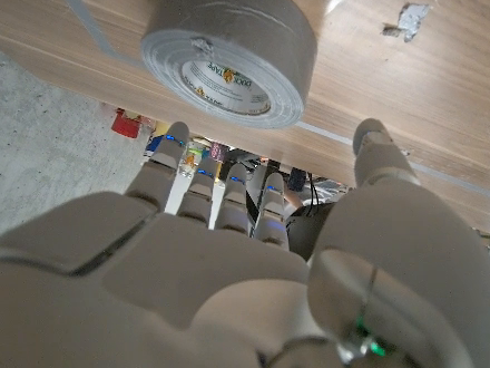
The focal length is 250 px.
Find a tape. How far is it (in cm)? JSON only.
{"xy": [229, 41], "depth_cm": 15.3}
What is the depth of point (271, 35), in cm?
16.2
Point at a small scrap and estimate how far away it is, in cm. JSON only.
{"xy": [414, 11], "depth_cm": 15.6}
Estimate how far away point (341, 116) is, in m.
0.31
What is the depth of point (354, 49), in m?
0.20
